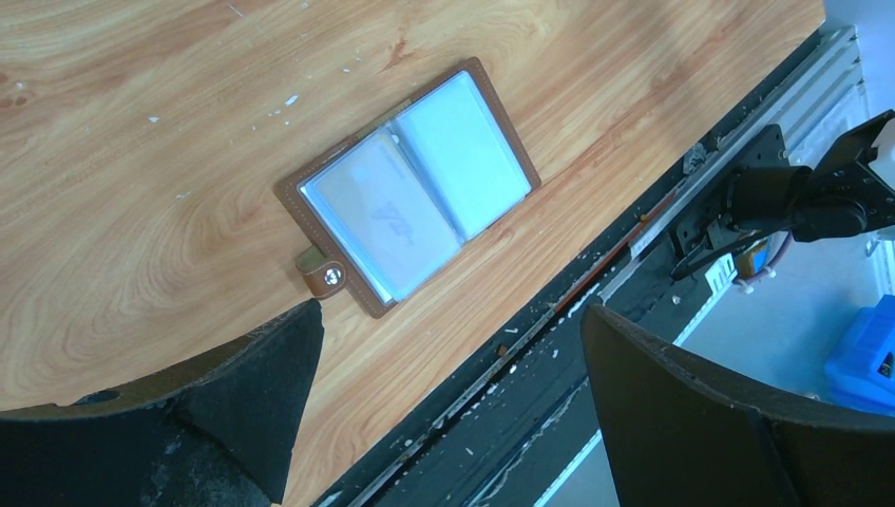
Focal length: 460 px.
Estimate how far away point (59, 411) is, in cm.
6.3
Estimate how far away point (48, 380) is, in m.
0.22
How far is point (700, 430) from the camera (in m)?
0.08
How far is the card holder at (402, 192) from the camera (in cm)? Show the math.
Physical size: about 17.5 cm
Opposite edges: (298, 270), (513, 127)
Size in pixels = sqrt((513 - 298)^2 + (270 - 127)^2) = 258 px
Distance from the camera = focal length * physical size / size in pixels = 460 * 17.5 / 258 = 31.2 cm
